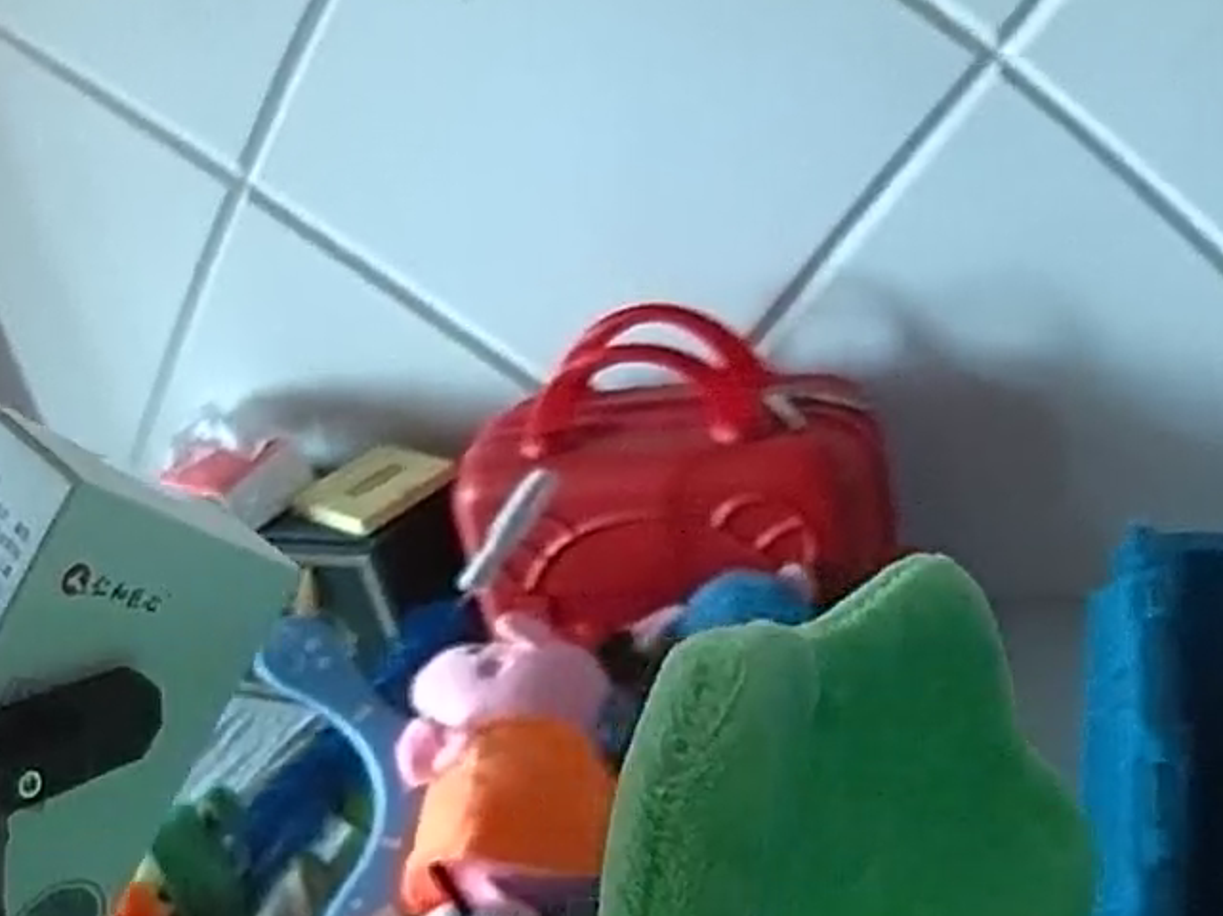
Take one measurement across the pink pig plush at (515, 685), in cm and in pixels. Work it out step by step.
Actual size ≈ 11.7 cm
Edge pixels: (410, 720), (597, 659)
Size in the image = √((597 - 410)² + (720 - 659)²) = 197 px
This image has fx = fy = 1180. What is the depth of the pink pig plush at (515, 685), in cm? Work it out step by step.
Depth = focal length · actual size / size in the image = 1180 · 11.7 / 197 = 70.1 cm
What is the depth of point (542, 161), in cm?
81.8
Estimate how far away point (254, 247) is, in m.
0.919
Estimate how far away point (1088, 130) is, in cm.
70.0
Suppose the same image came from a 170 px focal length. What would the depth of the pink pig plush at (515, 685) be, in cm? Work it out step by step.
Depth = focal length · actual size / size in the image = 170 · 11.7 / 197 = 10.1 cm
